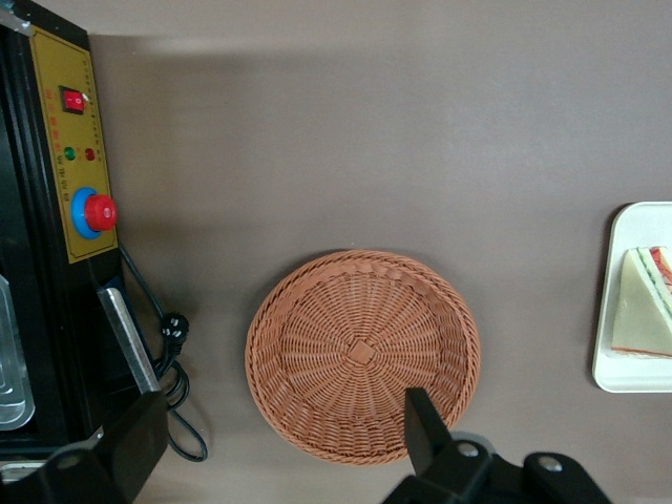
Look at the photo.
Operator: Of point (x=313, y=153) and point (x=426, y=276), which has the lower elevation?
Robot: point (x=313, y=153)
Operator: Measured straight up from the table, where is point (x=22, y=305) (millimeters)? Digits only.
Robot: 138
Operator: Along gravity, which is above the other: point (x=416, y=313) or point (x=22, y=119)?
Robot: point (x=22, y=119)
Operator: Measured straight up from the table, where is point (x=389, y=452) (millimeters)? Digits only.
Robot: 50
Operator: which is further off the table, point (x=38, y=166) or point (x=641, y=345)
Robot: point (x=38, y=166)
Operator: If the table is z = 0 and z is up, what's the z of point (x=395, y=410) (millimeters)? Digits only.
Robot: 16
